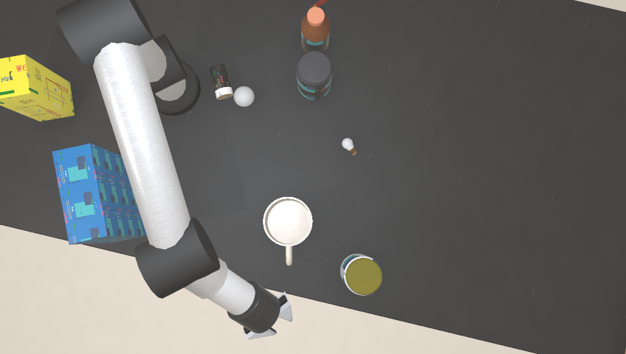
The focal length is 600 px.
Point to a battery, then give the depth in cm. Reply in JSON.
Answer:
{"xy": [221, 81], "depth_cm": 115.0}

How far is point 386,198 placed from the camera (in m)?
1.163

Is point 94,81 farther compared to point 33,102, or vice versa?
point 94,81

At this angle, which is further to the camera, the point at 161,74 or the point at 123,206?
the point at 123,206

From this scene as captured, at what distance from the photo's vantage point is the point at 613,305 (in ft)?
3.759

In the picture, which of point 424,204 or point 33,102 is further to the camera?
point 424,204

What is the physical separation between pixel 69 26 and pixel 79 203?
0.318 m

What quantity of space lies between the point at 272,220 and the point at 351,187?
0.548ft

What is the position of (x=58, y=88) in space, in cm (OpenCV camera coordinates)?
(-47.7, -16.7, 111.7)

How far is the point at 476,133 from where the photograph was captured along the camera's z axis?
3.858ft

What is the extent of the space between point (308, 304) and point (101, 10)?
4.239 ft

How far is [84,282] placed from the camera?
1.848 meters

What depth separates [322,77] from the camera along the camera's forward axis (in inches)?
41.76

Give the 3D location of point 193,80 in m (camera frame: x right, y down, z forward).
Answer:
(-0.231, -0.187, 1.148)

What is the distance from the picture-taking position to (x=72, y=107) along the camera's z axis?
1172mm

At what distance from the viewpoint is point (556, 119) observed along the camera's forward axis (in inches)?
46.42

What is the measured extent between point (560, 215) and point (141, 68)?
83.5 cm

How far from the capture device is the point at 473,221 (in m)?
1.160

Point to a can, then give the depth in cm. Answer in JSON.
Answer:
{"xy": [314, 74], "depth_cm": 106.1}
